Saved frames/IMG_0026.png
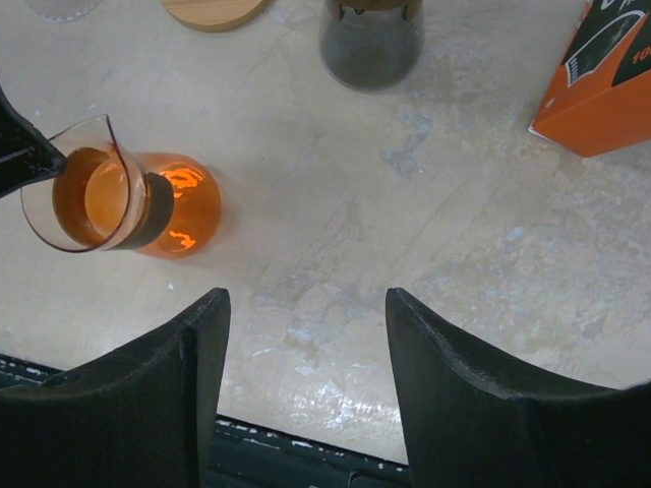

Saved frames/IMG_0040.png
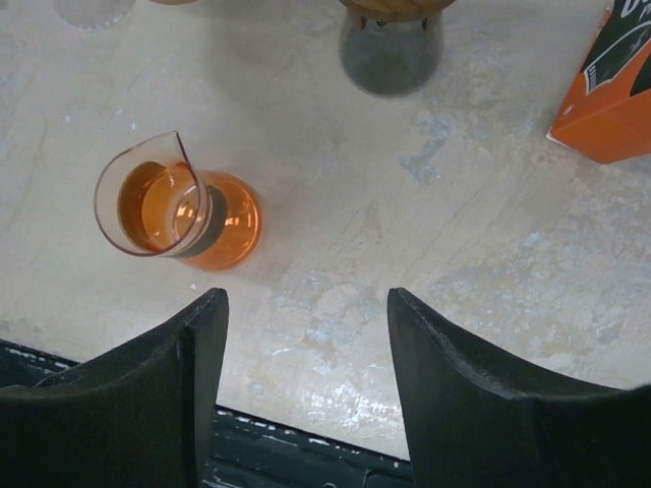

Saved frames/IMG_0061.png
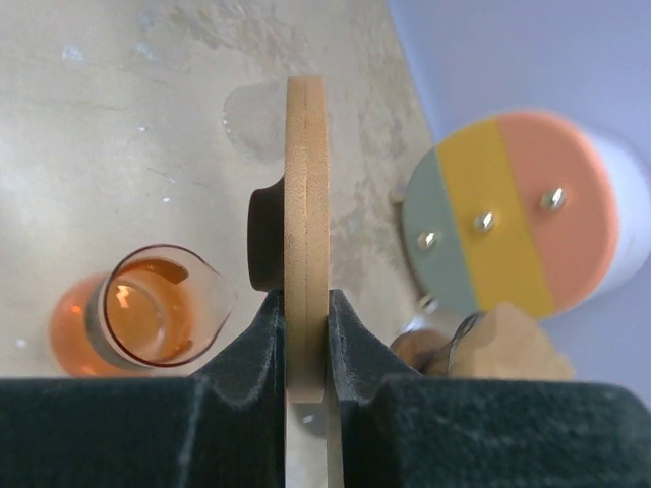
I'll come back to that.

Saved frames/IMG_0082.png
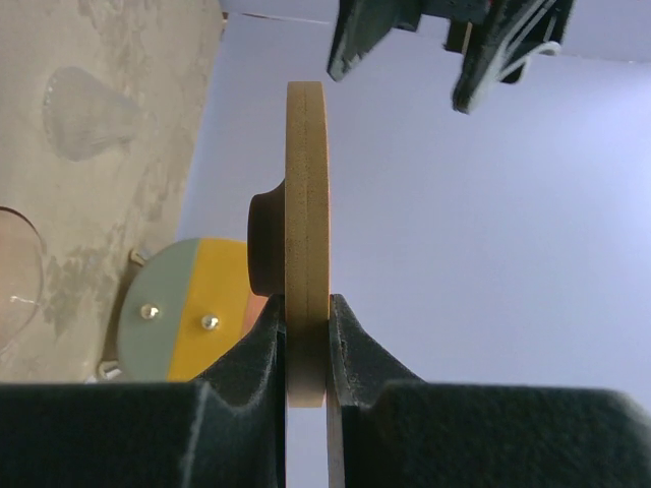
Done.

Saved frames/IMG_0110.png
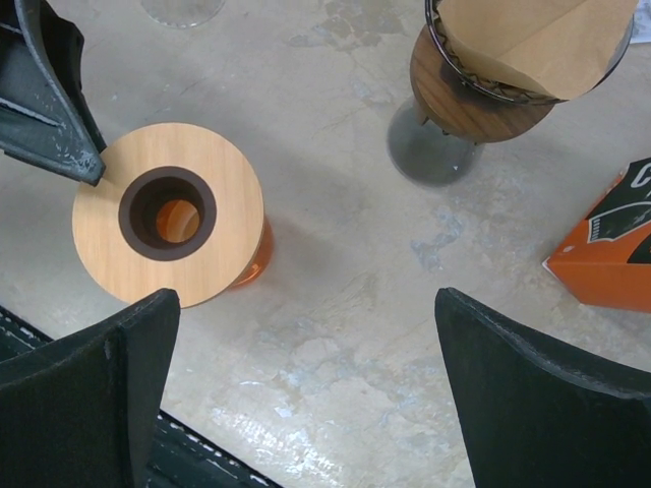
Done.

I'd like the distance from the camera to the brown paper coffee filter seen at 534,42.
Its depth is about 8.4 in.
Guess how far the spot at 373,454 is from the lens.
Its depth is about 15.3 in.
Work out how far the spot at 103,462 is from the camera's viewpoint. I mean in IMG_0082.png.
Its depth is about 1.2 in.
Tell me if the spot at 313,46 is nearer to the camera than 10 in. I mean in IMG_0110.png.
no
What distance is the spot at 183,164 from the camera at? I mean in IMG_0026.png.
13.8 in.
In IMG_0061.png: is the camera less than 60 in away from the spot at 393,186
yes
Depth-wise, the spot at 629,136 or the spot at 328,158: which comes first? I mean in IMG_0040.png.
The spot at 629,136 is closest.
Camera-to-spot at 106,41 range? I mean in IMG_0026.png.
16.1 in from the camera.
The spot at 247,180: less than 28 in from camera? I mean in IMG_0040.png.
yes
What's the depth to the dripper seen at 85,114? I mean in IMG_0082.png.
Depth: 17.8 in.
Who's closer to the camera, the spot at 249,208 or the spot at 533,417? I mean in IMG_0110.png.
The spot at 533,417 is closer.
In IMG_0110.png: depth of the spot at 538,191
Estimated at 16.9 in.
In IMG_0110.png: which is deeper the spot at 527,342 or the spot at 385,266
The spot at 385,266 sits farther back.
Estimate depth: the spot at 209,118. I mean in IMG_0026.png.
Close to 15.6 in.
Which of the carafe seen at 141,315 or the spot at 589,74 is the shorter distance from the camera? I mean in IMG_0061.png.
The carafe seen at 141,315 is nearer the lens.
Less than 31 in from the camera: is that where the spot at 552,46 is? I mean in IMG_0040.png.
yes
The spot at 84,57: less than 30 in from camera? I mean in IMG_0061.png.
yes
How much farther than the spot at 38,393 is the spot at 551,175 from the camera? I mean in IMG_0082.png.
by 30.8 in
